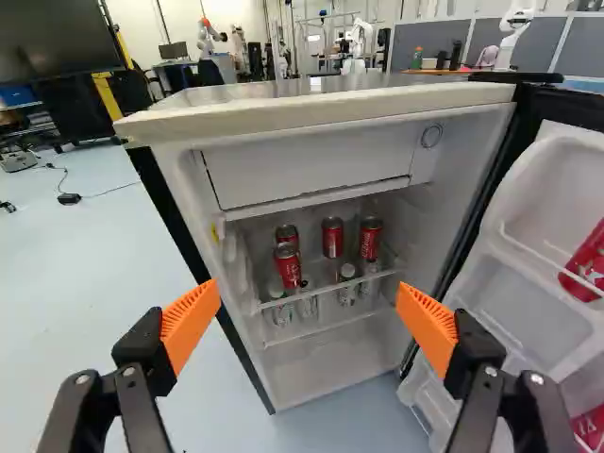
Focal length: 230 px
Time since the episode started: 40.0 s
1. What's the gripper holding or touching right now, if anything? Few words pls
Nothing, jaws are open and empty
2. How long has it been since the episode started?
It's been 40.0 s since the episode started.
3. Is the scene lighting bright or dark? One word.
Bright
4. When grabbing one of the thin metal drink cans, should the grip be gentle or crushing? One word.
Gentle
5. What's the distance between the fridge at (303, 110) and point (93, 385)? Use cm.
24.0 cm.
